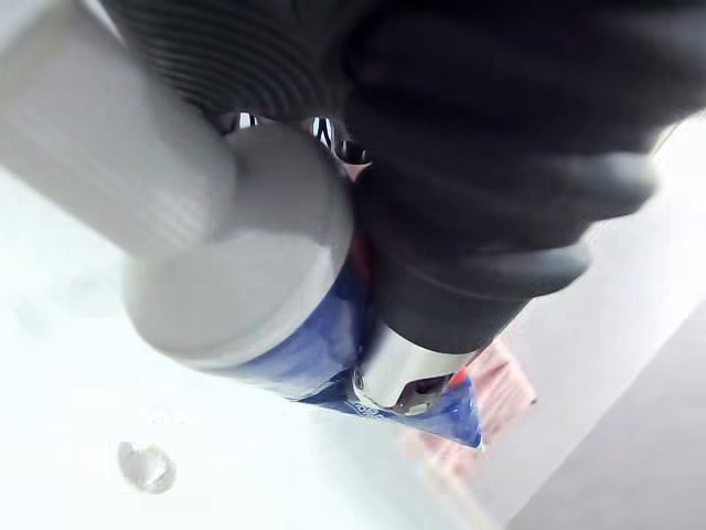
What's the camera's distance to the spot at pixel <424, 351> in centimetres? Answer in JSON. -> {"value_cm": 8}
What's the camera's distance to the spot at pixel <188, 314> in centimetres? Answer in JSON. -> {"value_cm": 6}
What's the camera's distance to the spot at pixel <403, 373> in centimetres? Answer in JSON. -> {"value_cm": 8}
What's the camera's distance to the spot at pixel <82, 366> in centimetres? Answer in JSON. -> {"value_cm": 28}
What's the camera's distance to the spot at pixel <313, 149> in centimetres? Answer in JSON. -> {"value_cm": 7}
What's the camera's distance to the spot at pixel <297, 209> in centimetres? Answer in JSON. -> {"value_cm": 7}
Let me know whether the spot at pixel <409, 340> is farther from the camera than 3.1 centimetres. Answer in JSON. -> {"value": true}
